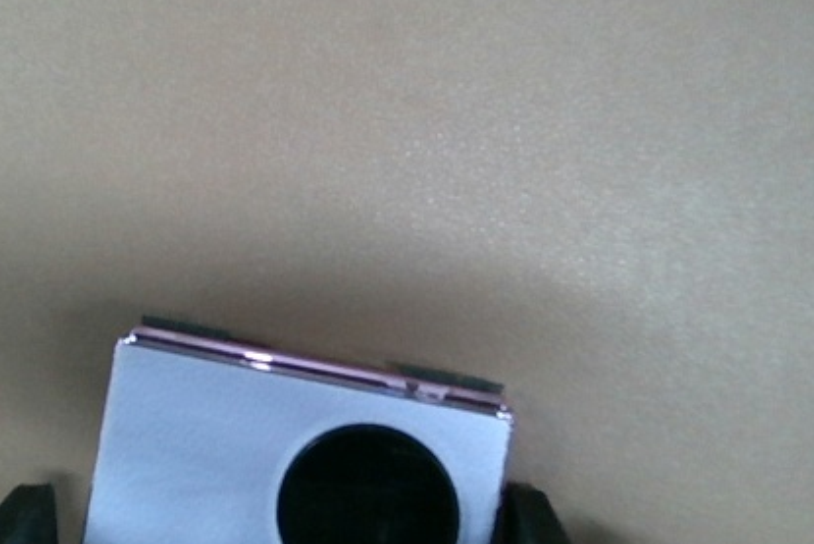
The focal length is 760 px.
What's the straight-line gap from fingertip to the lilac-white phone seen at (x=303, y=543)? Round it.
~0.03 m

